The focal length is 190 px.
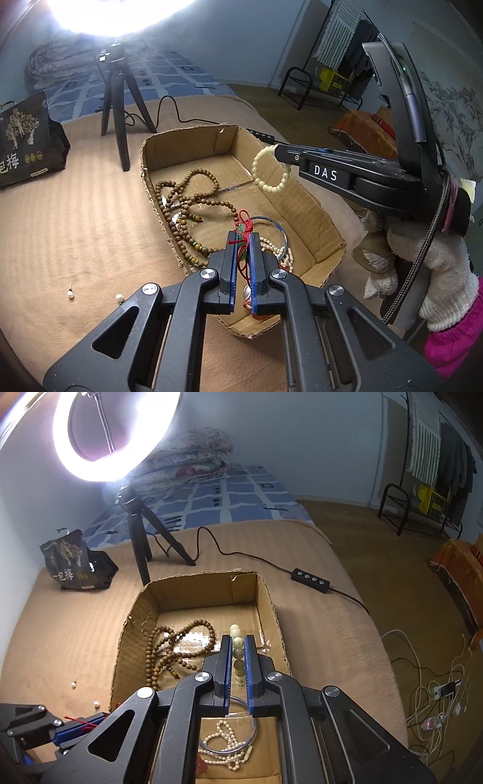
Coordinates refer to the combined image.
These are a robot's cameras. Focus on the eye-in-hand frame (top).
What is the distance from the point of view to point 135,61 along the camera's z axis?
0.69 m

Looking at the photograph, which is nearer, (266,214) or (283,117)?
(266,214)

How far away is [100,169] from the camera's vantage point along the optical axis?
0.24 m

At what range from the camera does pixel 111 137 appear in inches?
11.72

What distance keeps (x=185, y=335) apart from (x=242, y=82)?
2.03 metres

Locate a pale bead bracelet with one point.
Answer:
(270, 169)

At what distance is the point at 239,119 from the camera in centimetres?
45.9

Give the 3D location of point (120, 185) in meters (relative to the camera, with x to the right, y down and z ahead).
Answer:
(-0.184, -0.008, 0.238)

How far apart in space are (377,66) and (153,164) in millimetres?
285

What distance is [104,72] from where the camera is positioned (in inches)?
21.81

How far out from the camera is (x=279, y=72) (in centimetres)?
178.9

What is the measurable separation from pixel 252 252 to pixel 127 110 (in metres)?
0.46

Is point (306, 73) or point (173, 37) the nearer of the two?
point (173, 37)

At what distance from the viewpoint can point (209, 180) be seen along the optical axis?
0.922 feet

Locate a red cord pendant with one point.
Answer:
[243, 226]

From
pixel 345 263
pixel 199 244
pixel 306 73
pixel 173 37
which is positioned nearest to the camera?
pixel 199 244

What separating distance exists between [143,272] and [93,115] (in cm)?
40.7

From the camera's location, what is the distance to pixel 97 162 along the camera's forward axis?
24.9 cm

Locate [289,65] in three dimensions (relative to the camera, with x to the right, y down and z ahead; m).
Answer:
(0.549, -1.448, 1.755)
